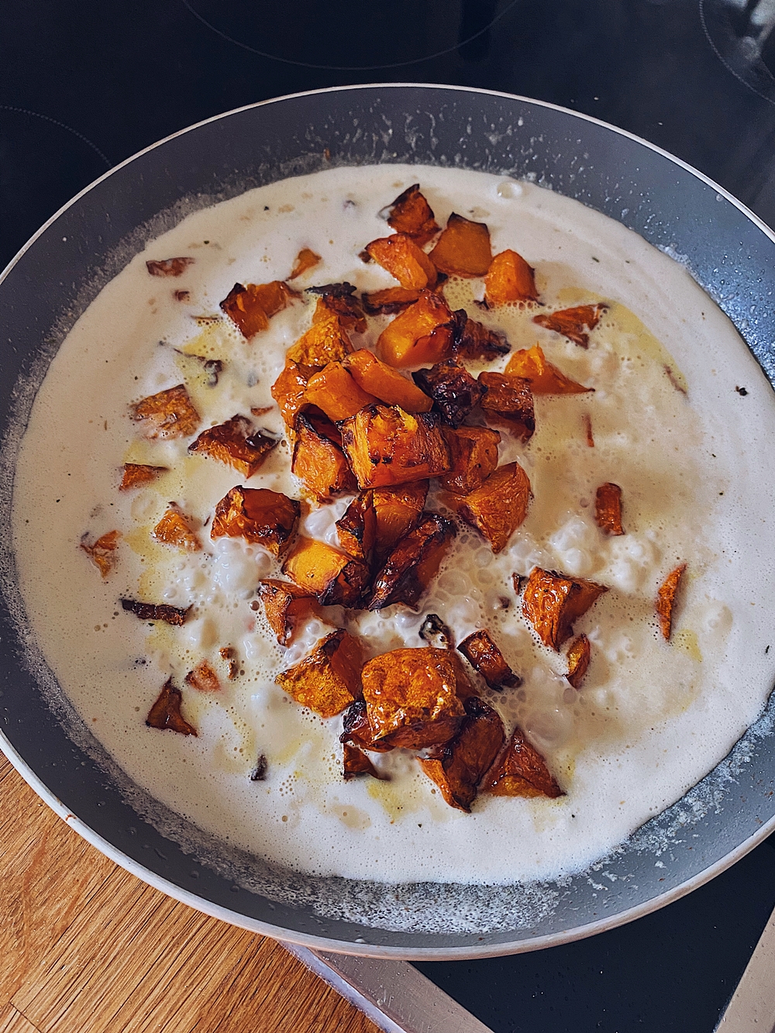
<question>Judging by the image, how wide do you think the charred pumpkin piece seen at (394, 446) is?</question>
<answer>Just about 26 mm.</answer>
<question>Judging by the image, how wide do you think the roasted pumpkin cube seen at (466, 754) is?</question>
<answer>Just about 20 mm.</answer>
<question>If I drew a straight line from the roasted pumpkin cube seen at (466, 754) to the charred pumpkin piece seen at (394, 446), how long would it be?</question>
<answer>Close to 103 mm.</answer>
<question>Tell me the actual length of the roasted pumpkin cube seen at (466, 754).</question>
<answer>Looks like 33 mm.</answer>
